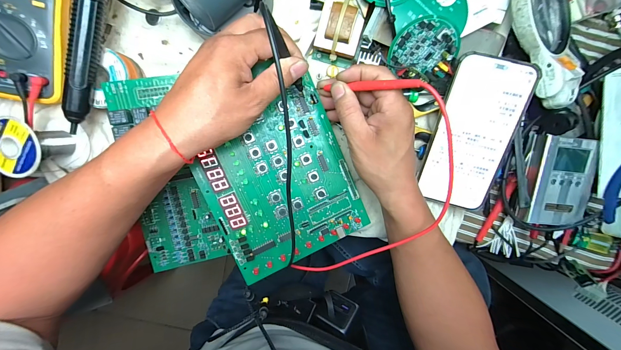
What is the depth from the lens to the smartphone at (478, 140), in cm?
29.6
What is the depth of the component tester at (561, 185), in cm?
32.2
